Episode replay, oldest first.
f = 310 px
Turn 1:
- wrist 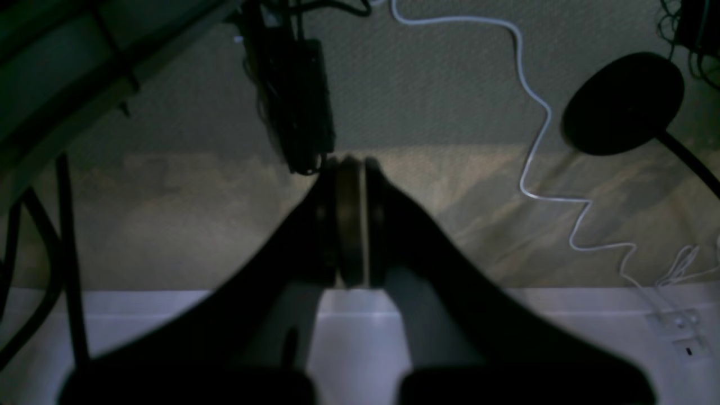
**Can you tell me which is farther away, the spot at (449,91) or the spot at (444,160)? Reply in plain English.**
Between the spot at (449,91) and the spot at (444,160), the more distant from the lens is the spot at (444,160).

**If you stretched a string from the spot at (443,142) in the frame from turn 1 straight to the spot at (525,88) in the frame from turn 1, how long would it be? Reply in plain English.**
In the real scene, the spot at (443,142) in the frame from turn 1 and the spot at (525,88) in the frame from turn 1 are separated by 0.149 m, point to point.

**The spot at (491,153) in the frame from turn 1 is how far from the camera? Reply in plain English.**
The range from the camera to the spot at (491,153) in the frame from turn 1 is 0.564 m.

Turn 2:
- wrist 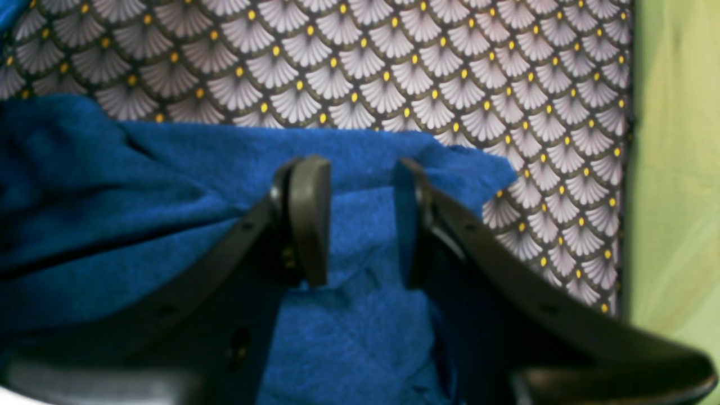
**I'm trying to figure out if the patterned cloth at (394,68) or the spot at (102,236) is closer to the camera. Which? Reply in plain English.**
Of the patterned cloth at (394,68) and the spot at (102,236), the camera is closer to the spot at (102,236).

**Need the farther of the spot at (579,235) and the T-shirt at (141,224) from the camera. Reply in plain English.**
When the spot at (579,235) and the T-shirt at (141,224) are compared by camera distance, the farther is the spot at (579,235).

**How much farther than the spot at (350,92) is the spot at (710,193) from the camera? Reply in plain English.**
The spot at (710,193) is farther from the camera than the spot at (350,92) by 0.055 m.

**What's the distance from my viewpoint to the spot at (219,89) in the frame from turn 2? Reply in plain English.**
The distance between the lens and the spot at (219,89) in the frame from turn 2 is 0.191 m.

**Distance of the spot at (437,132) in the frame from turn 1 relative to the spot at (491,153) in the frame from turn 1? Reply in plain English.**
In the real scene, the spot at (491,153) in the frame from turn 1 and the spot at (437,132) in the frame from turn 1 are separated by 0.116 m, point to point.

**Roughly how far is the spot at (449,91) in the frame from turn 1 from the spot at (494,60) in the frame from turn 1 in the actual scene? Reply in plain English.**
A string stretched from the spot at (449,91) in the frame from turn 1 to the spot at (494,60) in the frame from turn 1 would measure 0.076 m.

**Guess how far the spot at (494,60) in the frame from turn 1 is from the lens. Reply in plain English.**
The spot at (494,60) in the frame from turn 1 appears at a camera distance of 0.456 m.

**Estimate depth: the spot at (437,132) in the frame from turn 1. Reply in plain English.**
The picture puts the spot at (437,132) in the frame from turn 1 at a depth of 0.535 m.

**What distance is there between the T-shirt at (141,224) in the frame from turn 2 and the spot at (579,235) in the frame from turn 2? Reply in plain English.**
The T-shirt at (141,224) in the frame from turn 2 and the spot at (579,235) in the frame from turn 2 are 0.286 m apart.

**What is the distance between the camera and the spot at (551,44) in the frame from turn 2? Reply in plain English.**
The z-distance from the camera to the spot at (551,44) in the frame from turn 2 is 0.241 m.

